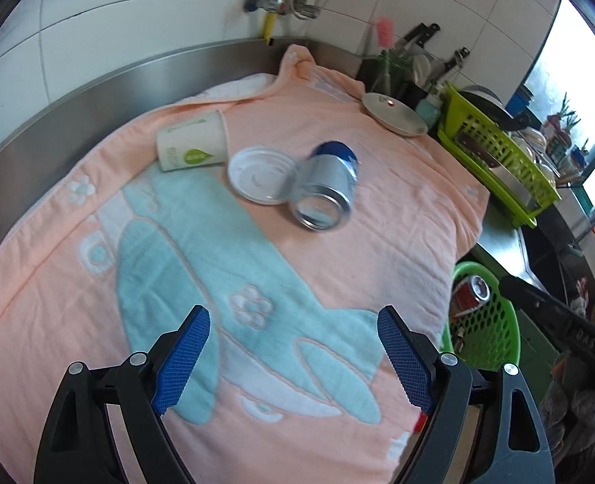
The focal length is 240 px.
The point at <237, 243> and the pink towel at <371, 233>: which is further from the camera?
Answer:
pink towel at <371, 233>
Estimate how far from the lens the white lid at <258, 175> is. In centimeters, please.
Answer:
30
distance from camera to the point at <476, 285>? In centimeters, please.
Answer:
37
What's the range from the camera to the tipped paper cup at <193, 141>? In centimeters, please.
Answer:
24
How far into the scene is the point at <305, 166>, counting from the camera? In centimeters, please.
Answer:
25
